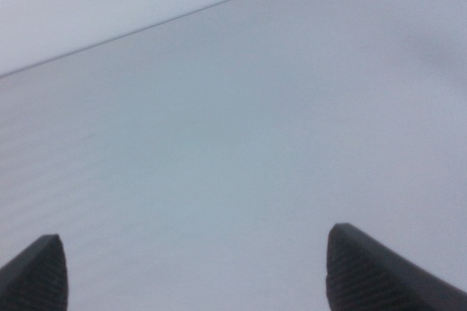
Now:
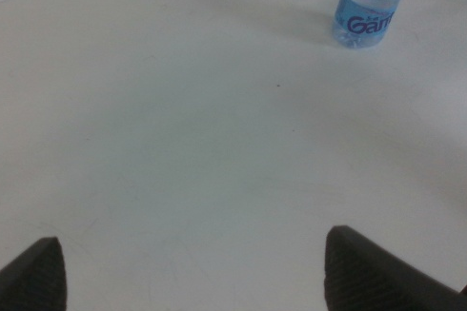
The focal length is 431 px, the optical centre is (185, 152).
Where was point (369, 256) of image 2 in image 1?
on the gripper
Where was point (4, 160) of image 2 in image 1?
[204, 231]
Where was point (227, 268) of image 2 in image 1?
out of view
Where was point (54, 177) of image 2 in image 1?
[254, 267]
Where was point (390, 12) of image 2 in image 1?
out of view
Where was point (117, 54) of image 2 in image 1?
[325, 113]
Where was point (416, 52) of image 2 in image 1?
out of view
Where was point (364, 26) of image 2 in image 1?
out of view
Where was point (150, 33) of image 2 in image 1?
[363, 90]
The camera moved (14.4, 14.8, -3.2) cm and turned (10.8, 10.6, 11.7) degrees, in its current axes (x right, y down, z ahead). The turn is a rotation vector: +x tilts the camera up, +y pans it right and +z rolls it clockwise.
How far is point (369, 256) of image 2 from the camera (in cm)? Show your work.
Same point in image 1: it moves with the camera, so can't triangulate
Estimated depth ≈ 9.7 cm
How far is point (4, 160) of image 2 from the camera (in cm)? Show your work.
Same point in image 1: (204, 231)
Lens distortion: small
With the camera's turn undone = (204, 231) rotated by (-10.8, -10.6, -11.7) degrees = (148, 322)
Shift in y = 322 - 160 = 162 px
Pixels from centre = 322 - 152 = 170 px
Depth = (focal length × move down - pixels from centre × move ahead) / shift = (431 × 14.8 - 170 × (-3.2)) / 162 = (6378.8 - (-544)) / 162 = 6922.8 / 162 = 42.7 cm
